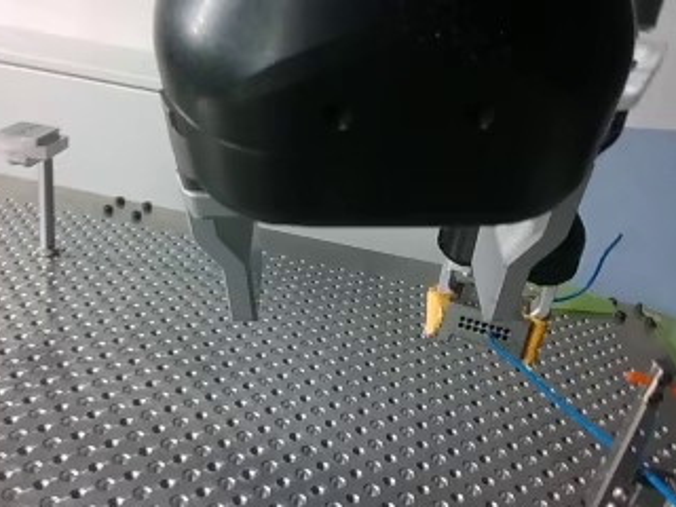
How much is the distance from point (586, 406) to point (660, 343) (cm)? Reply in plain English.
It's about 18 cm.
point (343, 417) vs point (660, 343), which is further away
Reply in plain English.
Point (660, 343) is the farther one.
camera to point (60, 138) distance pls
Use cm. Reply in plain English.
Roughly 50 cm.
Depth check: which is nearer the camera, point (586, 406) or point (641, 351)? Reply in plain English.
I'd say point (586, 406).
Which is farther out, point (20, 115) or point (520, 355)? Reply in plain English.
It would be point (20, 115).
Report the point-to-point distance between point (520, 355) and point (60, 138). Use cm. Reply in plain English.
Looks like 38 cm.
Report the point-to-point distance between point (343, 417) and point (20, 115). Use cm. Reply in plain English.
approx 101 cm
